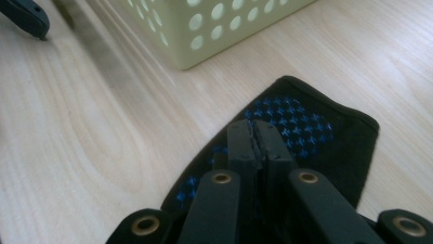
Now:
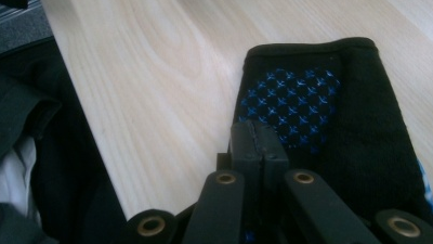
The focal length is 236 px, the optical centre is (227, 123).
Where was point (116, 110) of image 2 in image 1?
[44, 241]
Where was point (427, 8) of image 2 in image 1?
[355, 99]
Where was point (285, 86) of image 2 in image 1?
moved
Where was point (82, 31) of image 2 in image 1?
[8, 143]
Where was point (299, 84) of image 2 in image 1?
moved
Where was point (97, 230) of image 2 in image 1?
out of view
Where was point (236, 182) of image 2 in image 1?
on the gripper
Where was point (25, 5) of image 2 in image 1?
moved
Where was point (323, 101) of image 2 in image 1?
moved
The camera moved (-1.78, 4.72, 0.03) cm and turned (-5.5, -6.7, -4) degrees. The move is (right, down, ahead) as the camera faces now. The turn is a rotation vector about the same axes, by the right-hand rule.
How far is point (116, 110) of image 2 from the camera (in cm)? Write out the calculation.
Same point in image 1: (44, 241)
Lens distortion: small
With the camera's turn undone = (44, 241) rotated by (5.5, 6.7, 4) degrees = (84, 196)
Disparity in y = 196 − 110 = 86 px
Pixels from centre = 196 − 123 = 73 px
Depth = (focal length × move down − pixels from centre × move ahead) ÷ disparity = (236 × 4.72 − 73 × 0.03) ÷ 86 = (1113.92 − 2.19) ÷ 86 = 1111.73 ÷ 86 = 12.9 cm
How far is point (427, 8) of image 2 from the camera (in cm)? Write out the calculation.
Same point in image 1: (355, 99)
Lens distortion: small
With the camera's turn undone = (355, 99) rotated by (5.5, 6.7, 4) degrees = (398, 84)
Disparity in y = 84 − 8 = 76 px
Pixels from centre = 84 − 123 = -39 px
Depth = (focal length × move down − pixels from centre × move ahead) ÷ disparity = (236 × 4.72 − (-39) × 0.03) ÷ 76 = (1113.92 − (-1.17)) ÷ 76 = 1115.09 ÷ 76 = 14.7 cm
